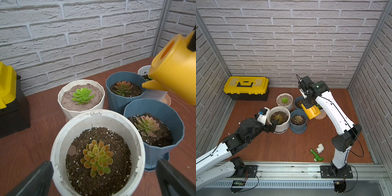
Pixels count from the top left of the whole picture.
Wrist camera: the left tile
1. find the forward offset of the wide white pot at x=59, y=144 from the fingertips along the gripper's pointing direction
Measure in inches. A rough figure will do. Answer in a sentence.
The along-axis distance from the fingertips to the wide white pot at x=59, y=144 works out to 4 inches.
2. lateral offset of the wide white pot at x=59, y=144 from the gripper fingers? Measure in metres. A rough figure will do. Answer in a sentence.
The horizontal offset in the image from the tool tip to the wide white pot at x=59, y=144 is 0.09 metres to the left.
